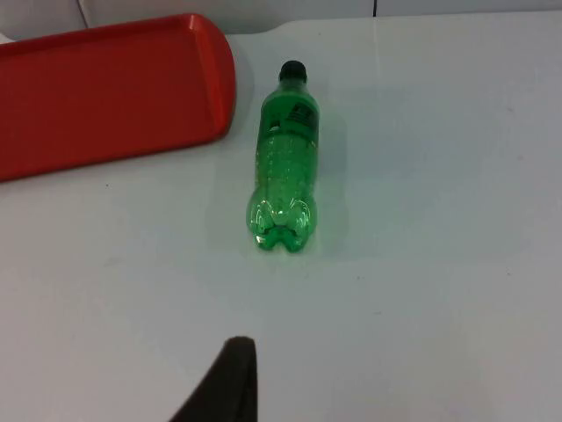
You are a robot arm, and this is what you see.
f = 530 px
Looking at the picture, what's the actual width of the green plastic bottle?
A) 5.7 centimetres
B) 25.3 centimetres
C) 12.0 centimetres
A
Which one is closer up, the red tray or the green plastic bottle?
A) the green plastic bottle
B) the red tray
A
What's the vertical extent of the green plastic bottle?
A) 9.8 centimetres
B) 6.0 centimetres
B
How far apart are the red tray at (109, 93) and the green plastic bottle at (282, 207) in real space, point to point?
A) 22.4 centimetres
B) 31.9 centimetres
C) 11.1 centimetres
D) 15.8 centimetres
B
